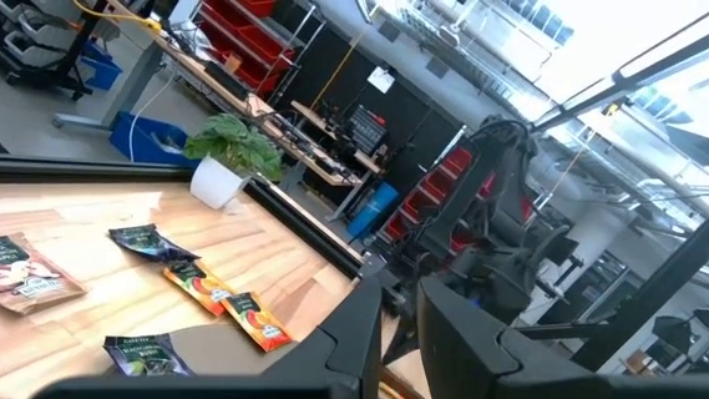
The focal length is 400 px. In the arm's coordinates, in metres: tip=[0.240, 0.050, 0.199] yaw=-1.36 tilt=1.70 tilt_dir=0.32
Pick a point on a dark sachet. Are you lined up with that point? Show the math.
Dark sachet: at (140, 238)
Spot straight below the gripper: below the picture
Offset right in the picture ≈ -0.162 m
Offset up in the picture ≈ 0.313 m
Picture right, in the arm's axes = (cos(yaw), sin(yaw)) = (cos(-1.36), sin(-1.36)) = (0.209, -0.978)
Picture up, in the arm's axes = (-sin(yaw), cos(yaw)) = (0.978, 0.209)
Move = offset right × picture right + offset up × picture up = -0.162 × (0.209, -0.978) + 0.313 × (0.978, 0.209) = (0.272, 0.224) m
New position = tip + move = (0.240, 0.050) + (0.272, 0.224) = (0.512, 0.274) m
Distance to move = √(0.272² + 0.224²) = 0.352 m
Lined up (within 0.02 m)? 0.352 ≥ 0.02, so no
